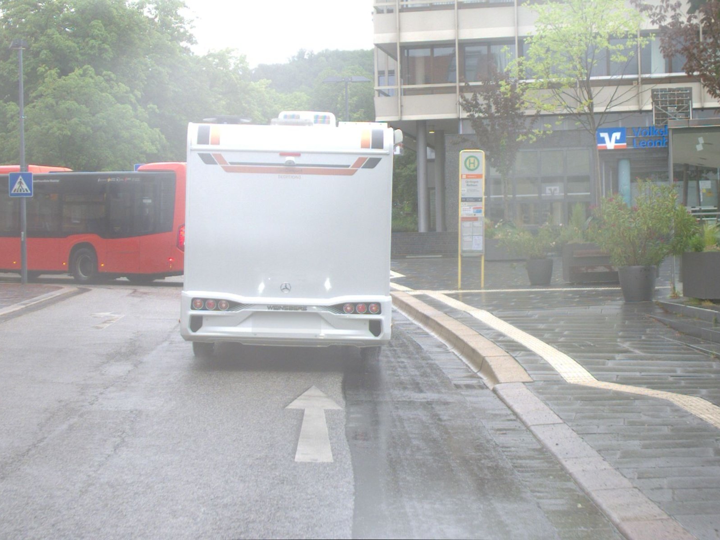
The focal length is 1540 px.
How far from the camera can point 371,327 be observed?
16116 mm

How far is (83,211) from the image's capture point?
38002 mm

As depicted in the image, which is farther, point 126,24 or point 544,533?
point 126,24

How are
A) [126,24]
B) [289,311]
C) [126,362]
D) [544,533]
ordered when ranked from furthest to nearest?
[126,24]
[126,362]
[289,311]
[544,533]

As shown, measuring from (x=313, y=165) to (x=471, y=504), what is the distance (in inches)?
309

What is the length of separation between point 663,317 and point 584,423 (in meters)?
10.4

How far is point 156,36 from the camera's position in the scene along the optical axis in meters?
69.6

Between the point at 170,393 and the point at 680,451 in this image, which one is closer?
the point at 680,451

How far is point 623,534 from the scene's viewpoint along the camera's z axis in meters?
7.96

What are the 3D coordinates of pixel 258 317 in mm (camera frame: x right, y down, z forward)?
(-1055, 488, 16054)

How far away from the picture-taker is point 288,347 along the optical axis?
1610 cm

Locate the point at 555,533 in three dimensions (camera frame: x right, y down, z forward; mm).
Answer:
(1009, 1352, 7972)

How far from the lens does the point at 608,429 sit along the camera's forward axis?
1168 centimetres

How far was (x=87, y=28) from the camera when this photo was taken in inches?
2453

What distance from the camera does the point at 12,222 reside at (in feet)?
139

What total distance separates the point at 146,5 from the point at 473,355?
1811 inches

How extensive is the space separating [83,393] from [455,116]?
176 ft

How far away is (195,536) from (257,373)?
27.2ft

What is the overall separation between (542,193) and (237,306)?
45214 mm

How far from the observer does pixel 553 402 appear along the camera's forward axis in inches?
532

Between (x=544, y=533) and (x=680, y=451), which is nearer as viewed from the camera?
(x=544, y=533)

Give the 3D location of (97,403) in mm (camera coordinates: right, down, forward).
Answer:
(-2264, 1147, 13275)

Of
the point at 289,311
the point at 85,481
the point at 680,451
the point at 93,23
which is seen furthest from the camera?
the point at 93,23
